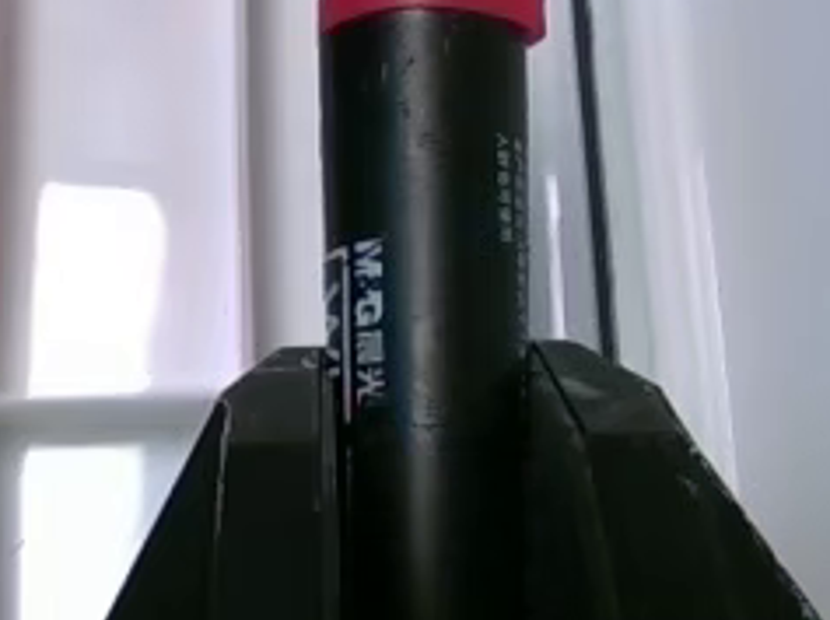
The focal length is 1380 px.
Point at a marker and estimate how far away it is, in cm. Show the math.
Location: (429, 1)
Edge pixels: (337, 355), (523, 355)
Span in the image = 523 - 337 = 186 px
Actual span: about 1.6 cm
Depth = focal length * actual span / span in the image = 1380 * 1.6 / 186 = 11.9 cm
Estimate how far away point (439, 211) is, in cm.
11.7
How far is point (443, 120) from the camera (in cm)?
11.9
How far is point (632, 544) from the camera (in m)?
0.091
